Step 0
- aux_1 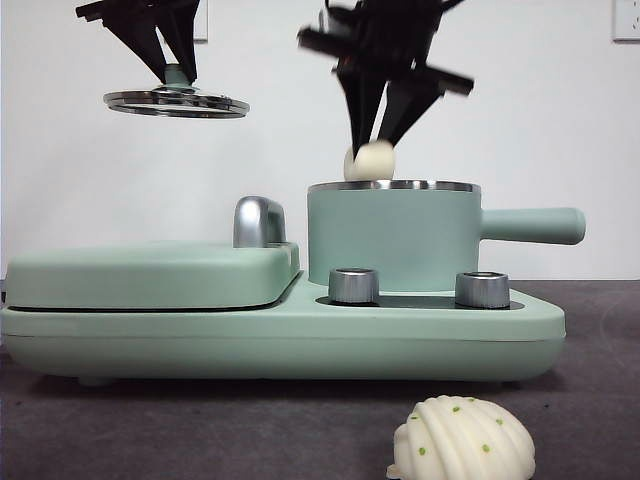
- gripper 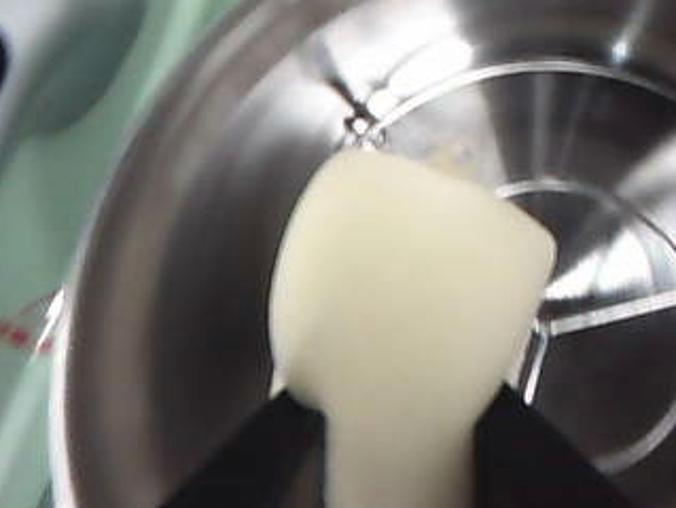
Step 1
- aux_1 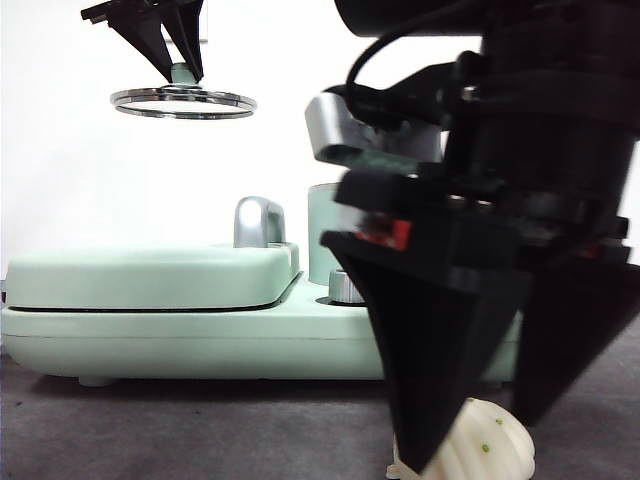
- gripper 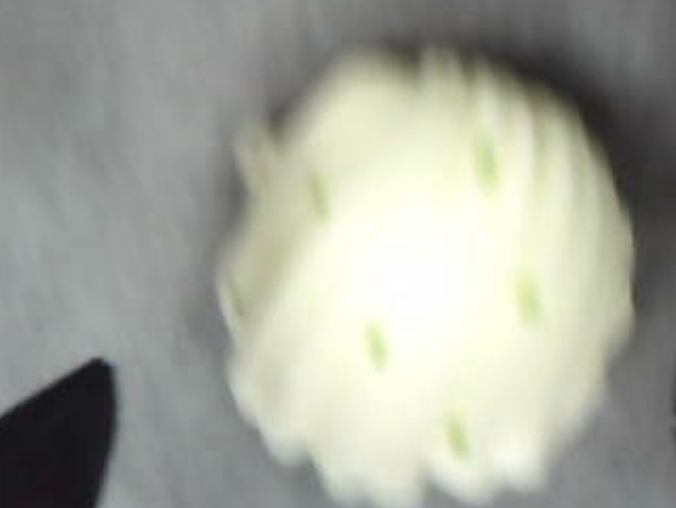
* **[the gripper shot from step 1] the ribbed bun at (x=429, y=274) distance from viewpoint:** 11.6 centimeters
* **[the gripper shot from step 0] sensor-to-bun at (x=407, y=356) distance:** 10.2 centimeters
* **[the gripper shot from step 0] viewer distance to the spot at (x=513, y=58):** 16.2 centimeters
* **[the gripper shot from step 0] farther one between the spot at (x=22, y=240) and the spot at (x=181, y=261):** The spot at (x=22, y=240)
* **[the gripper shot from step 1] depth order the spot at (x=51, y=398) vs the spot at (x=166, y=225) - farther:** The spot at (x=166, y=225)
